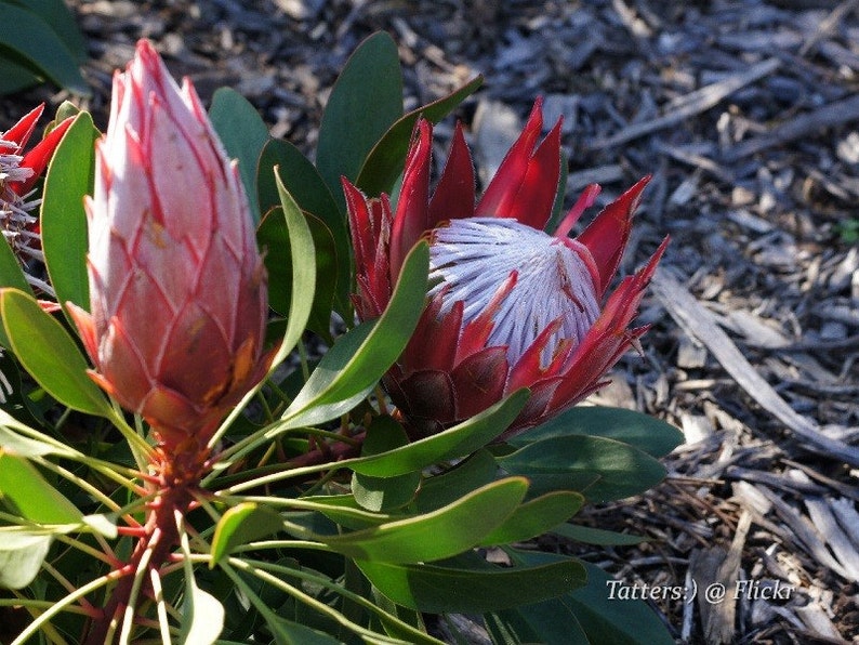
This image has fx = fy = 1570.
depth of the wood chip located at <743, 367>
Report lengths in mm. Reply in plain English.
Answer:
From where the picture was taken, the wood chip located at <743, 367> is about 765 mm away.
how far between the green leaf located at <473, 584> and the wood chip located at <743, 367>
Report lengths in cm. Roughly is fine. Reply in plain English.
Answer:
Measured in 3D, the distance from the green leaf located at <473, 584> to the wood chip located at <743, 367> is 32 cm.
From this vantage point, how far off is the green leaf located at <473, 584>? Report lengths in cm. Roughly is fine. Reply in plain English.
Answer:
Along the camera's viewing axis, the green leaf located at <473, 584> is 48 cm out.
